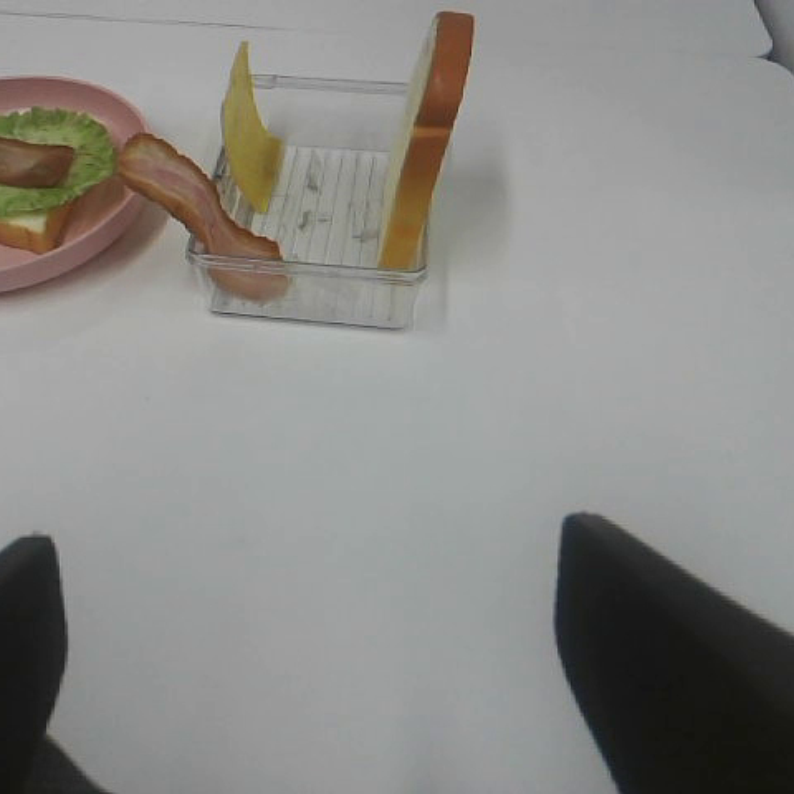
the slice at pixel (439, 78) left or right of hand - Right.
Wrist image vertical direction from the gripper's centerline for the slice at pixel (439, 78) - Up.
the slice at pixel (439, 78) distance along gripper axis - 34.8 cm.
